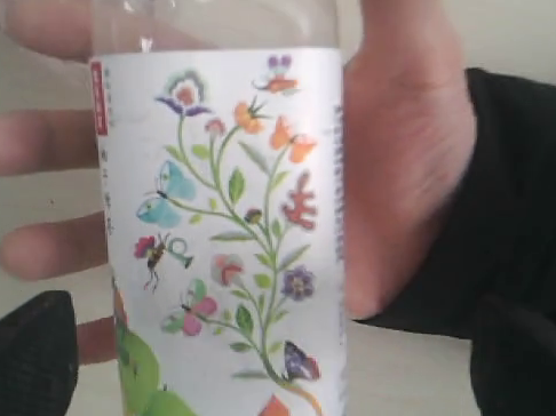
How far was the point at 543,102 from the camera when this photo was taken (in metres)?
0.16

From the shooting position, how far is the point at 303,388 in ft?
0.38

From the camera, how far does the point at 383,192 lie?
15.4 cm

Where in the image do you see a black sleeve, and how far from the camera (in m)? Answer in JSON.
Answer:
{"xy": [550, 212], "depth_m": 0.161}

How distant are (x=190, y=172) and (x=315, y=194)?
0.03m

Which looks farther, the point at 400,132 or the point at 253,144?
the point at 400,132

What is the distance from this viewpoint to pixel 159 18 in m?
0.11

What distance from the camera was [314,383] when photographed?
11.7 centimetres

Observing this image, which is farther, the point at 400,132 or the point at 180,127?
the point at 400,132

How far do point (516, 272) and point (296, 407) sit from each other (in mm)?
83

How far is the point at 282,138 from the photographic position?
108 millimetres

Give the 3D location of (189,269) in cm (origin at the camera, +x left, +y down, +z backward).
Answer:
(1.7, 1.2, -10.9)

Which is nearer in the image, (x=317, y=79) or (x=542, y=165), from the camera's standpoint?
(x=317, y=79)

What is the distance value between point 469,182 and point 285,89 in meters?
0.07

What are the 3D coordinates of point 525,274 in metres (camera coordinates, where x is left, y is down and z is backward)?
(-0.071, 0.019, -0.164)

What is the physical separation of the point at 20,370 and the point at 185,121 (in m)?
0.05

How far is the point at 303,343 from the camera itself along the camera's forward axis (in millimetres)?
116

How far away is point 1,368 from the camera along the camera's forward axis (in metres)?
0.09
